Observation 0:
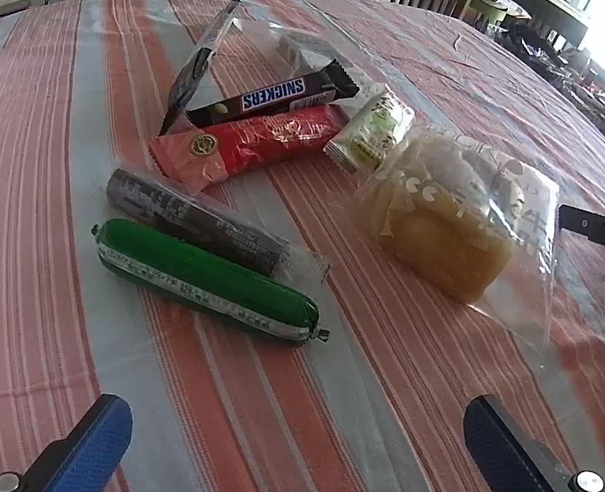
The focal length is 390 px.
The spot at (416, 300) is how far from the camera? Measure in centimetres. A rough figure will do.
18cm

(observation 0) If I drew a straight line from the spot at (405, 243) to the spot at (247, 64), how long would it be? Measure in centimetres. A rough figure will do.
20cm

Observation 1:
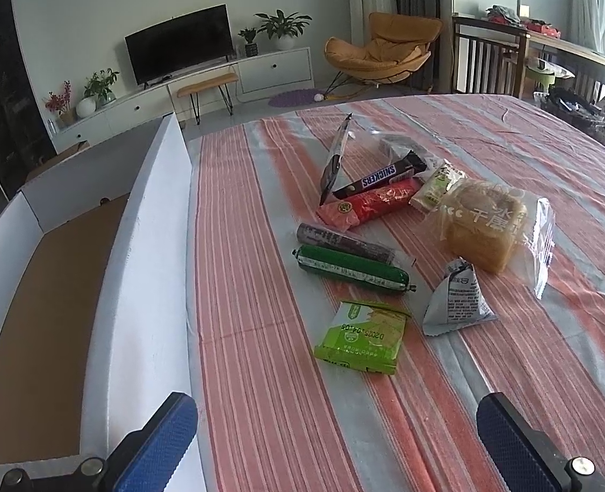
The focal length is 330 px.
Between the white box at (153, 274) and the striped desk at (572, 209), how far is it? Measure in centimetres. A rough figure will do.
44cm

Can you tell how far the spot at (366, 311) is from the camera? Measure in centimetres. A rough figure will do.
23cm

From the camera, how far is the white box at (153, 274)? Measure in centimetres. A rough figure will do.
21cm

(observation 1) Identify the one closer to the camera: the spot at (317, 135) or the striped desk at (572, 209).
the striped desk at (572, 209)

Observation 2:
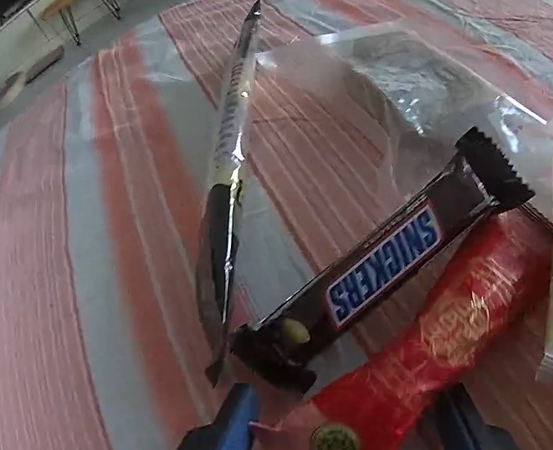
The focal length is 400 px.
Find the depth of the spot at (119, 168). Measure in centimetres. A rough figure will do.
21cm

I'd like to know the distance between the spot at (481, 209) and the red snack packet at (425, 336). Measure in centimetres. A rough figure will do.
4cm

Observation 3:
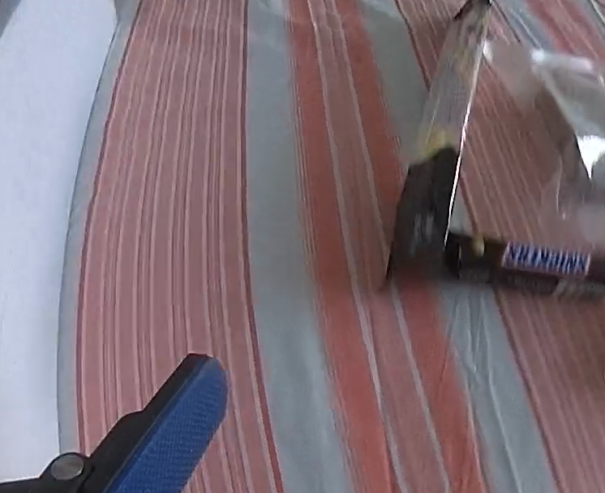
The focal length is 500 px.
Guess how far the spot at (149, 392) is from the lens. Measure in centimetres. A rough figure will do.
20cm

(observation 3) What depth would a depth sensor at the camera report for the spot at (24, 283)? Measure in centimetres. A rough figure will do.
18cm

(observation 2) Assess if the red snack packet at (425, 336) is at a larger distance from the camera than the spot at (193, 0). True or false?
false

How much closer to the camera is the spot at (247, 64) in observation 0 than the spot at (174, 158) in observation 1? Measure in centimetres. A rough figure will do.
8cm

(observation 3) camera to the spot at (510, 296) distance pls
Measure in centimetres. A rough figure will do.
22cm

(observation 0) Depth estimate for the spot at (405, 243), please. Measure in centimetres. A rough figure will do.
18cm

